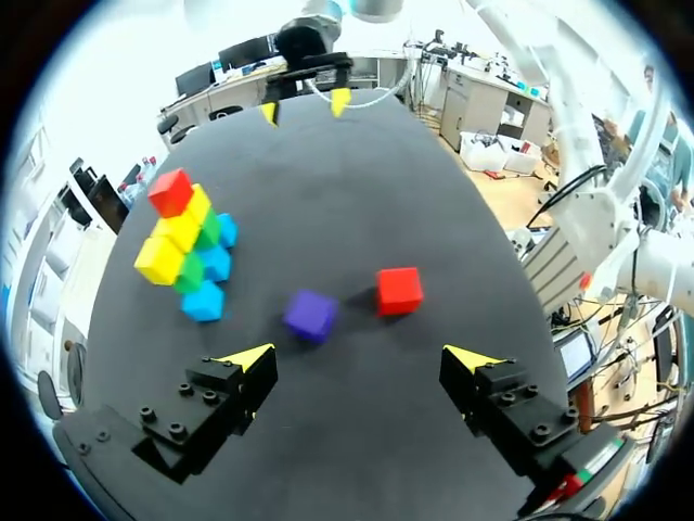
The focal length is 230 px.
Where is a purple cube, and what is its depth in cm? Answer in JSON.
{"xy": [311, 313], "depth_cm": 16.6}
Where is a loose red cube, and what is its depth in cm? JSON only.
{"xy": [400, 291], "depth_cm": 17.5}
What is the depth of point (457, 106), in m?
1.453
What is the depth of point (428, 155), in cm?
33.4
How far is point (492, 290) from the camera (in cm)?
20.3
